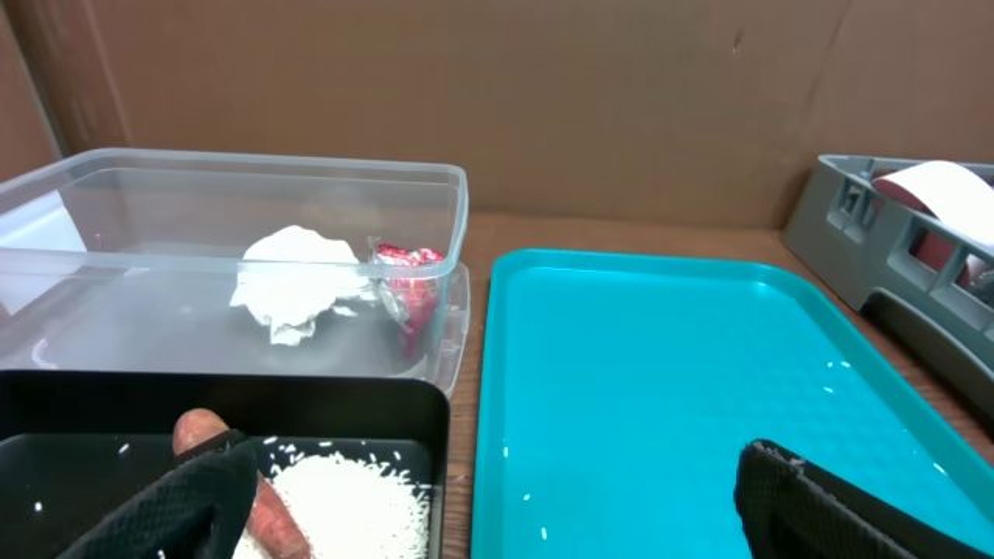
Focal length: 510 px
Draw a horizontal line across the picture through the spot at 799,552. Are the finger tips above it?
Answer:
Yes.
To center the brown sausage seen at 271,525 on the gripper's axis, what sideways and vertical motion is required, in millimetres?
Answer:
Left 105mm; down 130mm.
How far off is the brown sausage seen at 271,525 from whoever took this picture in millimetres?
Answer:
231mm.
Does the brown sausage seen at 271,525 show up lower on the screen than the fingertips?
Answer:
Yes.
